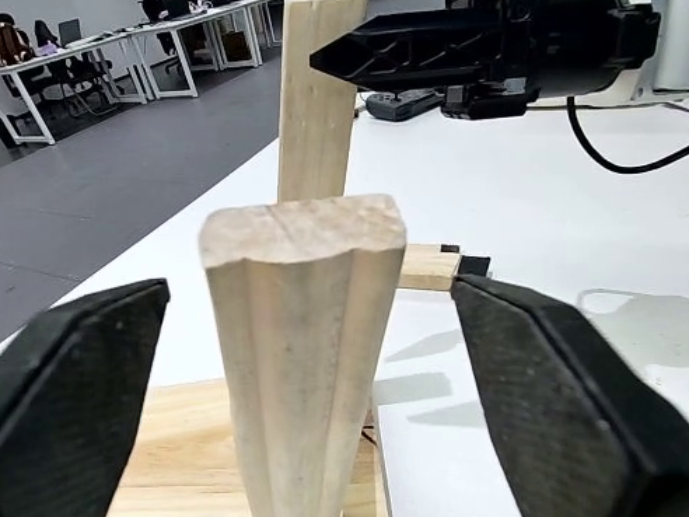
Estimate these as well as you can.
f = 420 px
Judging by depth only, is pixel x=647, y=79 nearer to the viewer than the upright leg at x=300, y=376? (Y/N)
N
Judging by depth only, is pixel x=198, y=513 nearer to the viewer than pixel x=495, y=366? (Y/N)
N
Judging by depth only, is pixel x=434, y=387 nearer to the viewer than pixel x=91, y=510? (Y/N)
N
